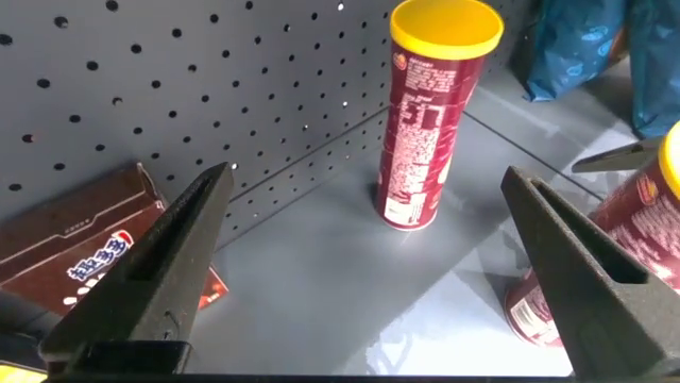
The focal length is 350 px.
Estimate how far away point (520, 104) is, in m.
0.486
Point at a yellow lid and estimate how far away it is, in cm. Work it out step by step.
Position in the image: (447, 30)
Endpoints: (391, 29), (503, 29)
Span in the image = 503 − 391 = 112 px
Actual span ≈ 7.0 cm
Distance from the camera = focal length × actual span ÷ span in the image = 350 × 7.0 ÷ 112 = 21.9 cm
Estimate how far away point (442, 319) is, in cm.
31.0
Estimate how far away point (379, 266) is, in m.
0.341
